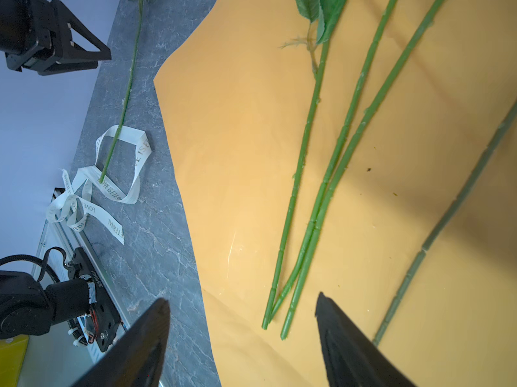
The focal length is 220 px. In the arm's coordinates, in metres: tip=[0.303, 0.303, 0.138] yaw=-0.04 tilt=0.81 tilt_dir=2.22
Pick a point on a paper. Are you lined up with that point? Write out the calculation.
Paper: at (466, 335)
Spot straight below the gripper: (316, 261)
Error right in the picture: about 0.093 m
Error up in the picture: about -0.034 m
Picture right, in the arm's axes = (cos(yaw), sin(yaw)) = (cos(-0.04), sin(-0.04)) = (0.999, -0.040)
Picture up, in the arm's axes = (-sin(yaw), cos(yaw)) = (0.040, 0.999)
Move = error right * picture right + error up * picture up = 0.093 * (0.999, -0.040) + (-0.034) * (0.040, 0.999) = (0.092, -0.038) m
New position = tip + move = (0.303, 0.303) + (0.092, -0.038) = (0.395, 0.265) m
Distance to move = sqrt(0.092^2 + (-0.038)^2) = 0.100 m
Lined up (within 0.02 m)? 0.100 >= 0.02, so no
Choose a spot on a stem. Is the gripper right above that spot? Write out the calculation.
Stem: at (449, 215)
Spot straight below the gripper: (316, 261)
Error right in the picture: about 0.092 m
Error up in the picture: about 0.039 m
Picture right, in the arm's axes = (cos(yaw), sin(yaw)) = (cos(-0.04), sin(-0.04)) = (0.999, -0.040)
Picture up, in the arm's axes = (-sin(yaw), cos(yaw)) = (0.040, 0.999)
Move = error right * picture right + error up * picture up = 0.092 * (0.999, -0.040) + 0.039 * (0.040, 0.999) = (0.093, 0.035) m
New position = tip + move = (0.303, 0.303) + (0.093, 0.035) = (0.396, 0.338) m
Distance to move = sqrt(0.093^2 + 0.035^2) = 0.099 m
Lined up (within 0.02 m)? 0.099 >= 0.02, so no
